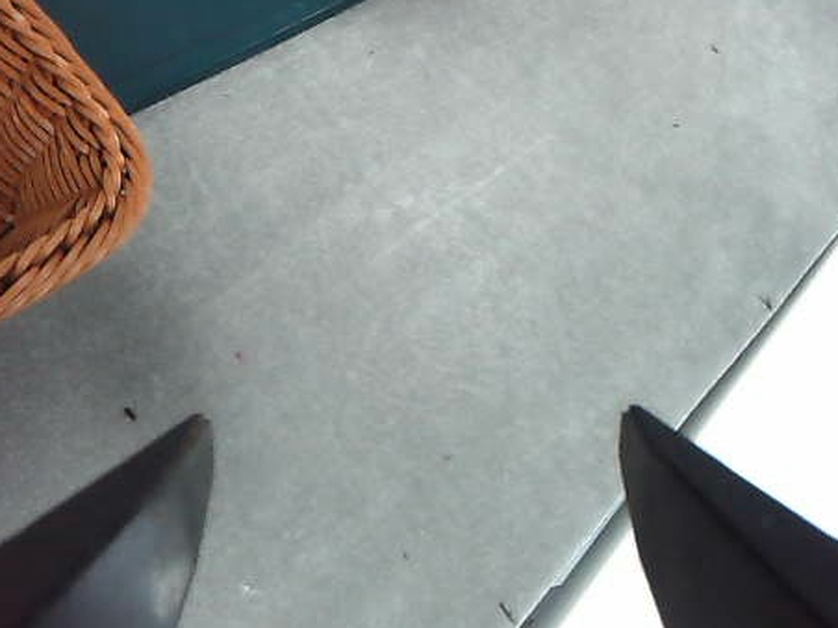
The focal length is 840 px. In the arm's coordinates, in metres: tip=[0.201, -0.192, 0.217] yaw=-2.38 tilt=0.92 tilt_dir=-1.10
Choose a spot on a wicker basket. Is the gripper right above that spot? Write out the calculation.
Wicker basket: at (0, 171)
Spot straight below the gripper: (216, 587)
Offset right in the picture ≈ -0.093 m
Offset up in the picture ≈ 0.126 m
Picture right, in the arm's axes = (cos(yaw), sin(yaw)) = (cos(-2.38), sin(-2.38)) = (-0.724, -0.690)
Picture up, in the arm's axes = (-sin(yaw), cos(yaw)) = (0.690, -0.724)
Move = offset right × picture right + offset up × picture up = -0.093 × (-0.724, -0.690) + 0.126 × (0.690, -0.724) = (0.154, -0.027) m
New position = tip + move = (0.201, -0.192) + (0.154, -0.027) = (0.355, -0.219) m
Length of the move = √(0.154² + (-0.027)²) = 0.156 m
Lined up (within 0.02 m)? 0.156 ≥ 0.02, so no
